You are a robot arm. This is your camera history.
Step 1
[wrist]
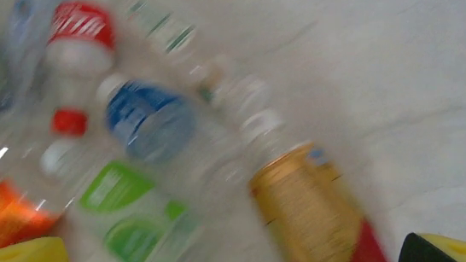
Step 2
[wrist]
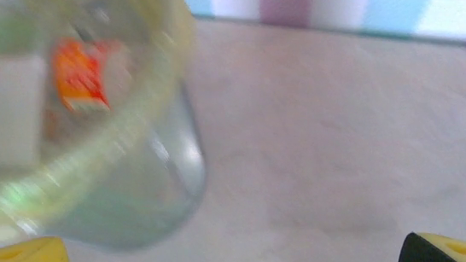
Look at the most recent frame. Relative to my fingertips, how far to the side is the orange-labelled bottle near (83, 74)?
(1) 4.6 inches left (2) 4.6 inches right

(1)

